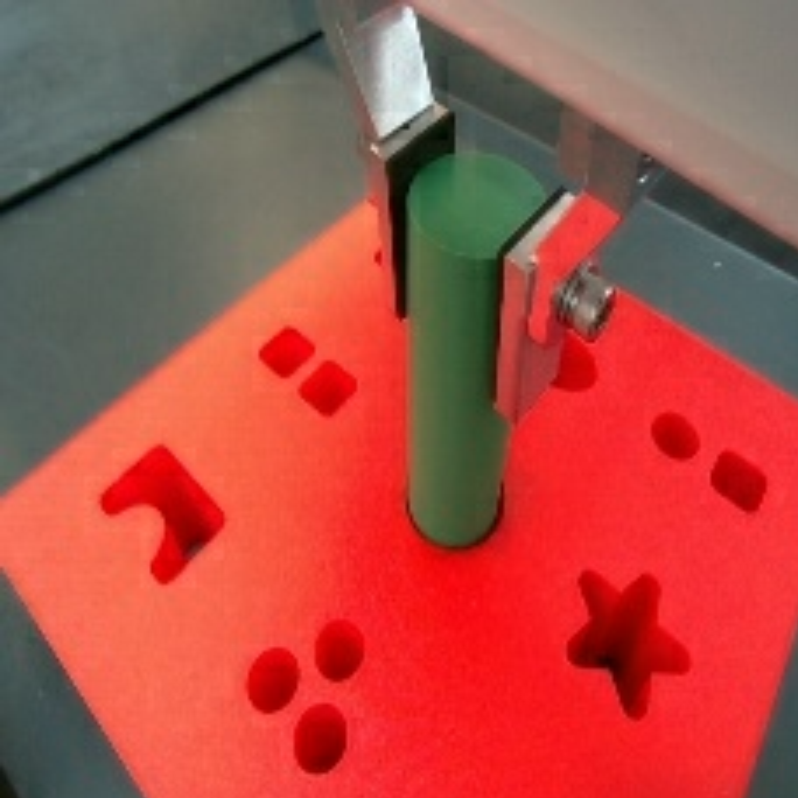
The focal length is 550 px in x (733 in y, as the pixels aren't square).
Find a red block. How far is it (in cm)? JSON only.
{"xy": [313, 694], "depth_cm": 15.7}
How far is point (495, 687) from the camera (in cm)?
16.0
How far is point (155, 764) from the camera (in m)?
0.147
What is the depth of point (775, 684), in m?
0.162
